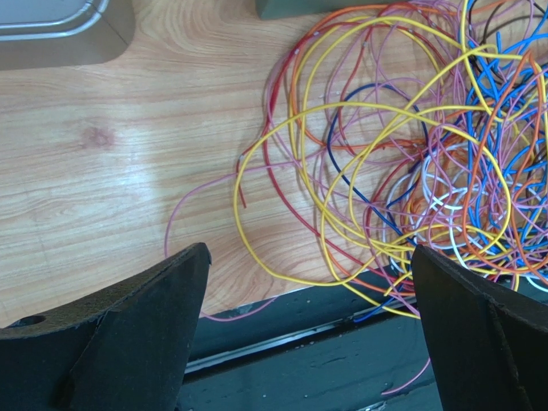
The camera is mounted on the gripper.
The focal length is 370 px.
In this image, the depth of the spot at [118, 180] is roughly 8.3in.
From the viewpoint of this photo, the spot at [521, 197] is 9.9in away.
As far as I can tell, the spot at [347, 67] is 8.7in from the camera.
The direct distance between the spot at [265, 165] and the spot at [521, 197] works out to 7.4in.
The depth of the spot at [206, 340] is 9.4in.
Taking depth into account, the spot at [347, 67] and the spot at [350, 201] are 3.2in apart.
Seen from the camera, the spot at [265, 165] lies at a depth of 8.8in.
The direct distance between the spot at [377, 38] and the spot at [118, 180] works out to 6.8in.
